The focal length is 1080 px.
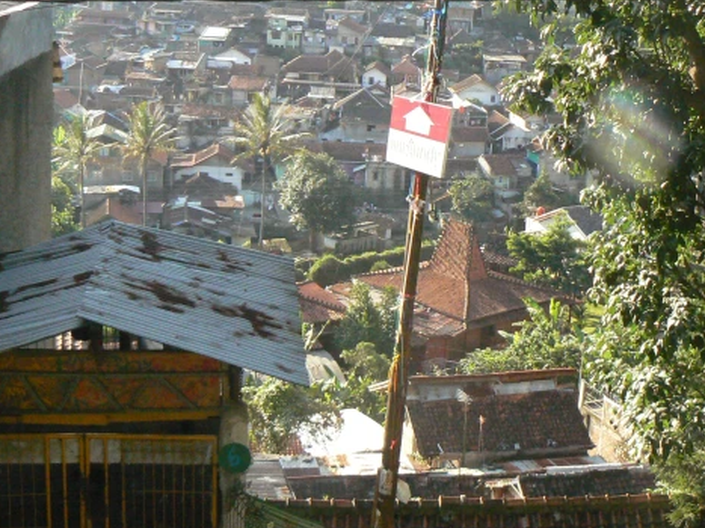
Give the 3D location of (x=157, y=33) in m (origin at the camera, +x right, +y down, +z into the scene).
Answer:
(-10.88, -12.88, 60.38)

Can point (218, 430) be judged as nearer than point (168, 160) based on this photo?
Yes

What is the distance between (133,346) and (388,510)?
1.85 m

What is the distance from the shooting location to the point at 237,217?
38.0m

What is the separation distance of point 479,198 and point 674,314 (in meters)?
31.8

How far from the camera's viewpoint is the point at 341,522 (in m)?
8.14

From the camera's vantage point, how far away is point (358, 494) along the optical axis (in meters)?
10.9

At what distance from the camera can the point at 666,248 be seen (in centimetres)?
762

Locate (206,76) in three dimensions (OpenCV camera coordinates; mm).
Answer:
(-6793, -8736, 50123)

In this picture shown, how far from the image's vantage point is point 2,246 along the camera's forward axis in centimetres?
874

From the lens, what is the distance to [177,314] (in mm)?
6379

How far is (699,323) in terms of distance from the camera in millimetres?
7778

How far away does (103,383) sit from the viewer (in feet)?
20.7

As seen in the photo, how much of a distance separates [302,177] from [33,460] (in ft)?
96.8

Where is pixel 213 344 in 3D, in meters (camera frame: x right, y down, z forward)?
(-0.78, 0.45, 6.16)

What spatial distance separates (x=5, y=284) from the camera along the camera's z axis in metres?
6.97

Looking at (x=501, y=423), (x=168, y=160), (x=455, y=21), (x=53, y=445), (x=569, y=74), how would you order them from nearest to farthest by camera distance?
1. (x=53, y=445)
2. (x=569, y=74)
3. (x=501, y=423)
4. (x=168, y=160)
5. (x=455, y=21)

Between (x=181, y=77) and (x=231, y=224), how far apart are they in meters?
15.4

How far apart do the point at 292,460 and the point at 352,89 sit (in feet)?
127

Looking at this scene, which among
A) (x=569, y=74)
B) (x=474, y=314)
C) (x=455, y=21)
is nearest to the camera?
(x=569, y=74)

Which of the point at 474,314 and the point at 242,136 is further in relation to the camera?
the point at 242,136

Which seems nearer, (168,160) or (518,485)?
(518,485)

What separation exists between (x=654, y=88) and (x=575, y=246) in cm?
2397
